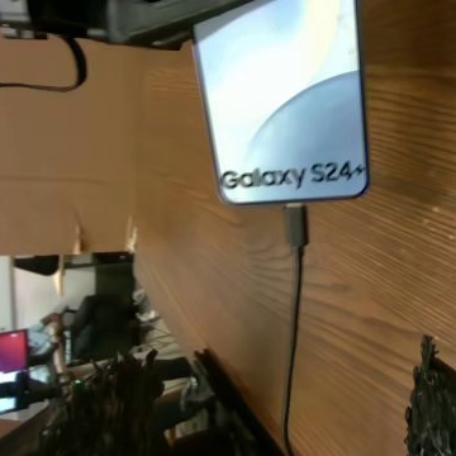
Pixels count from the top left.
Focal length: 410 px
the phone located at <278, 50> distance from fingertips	14 centimetres.
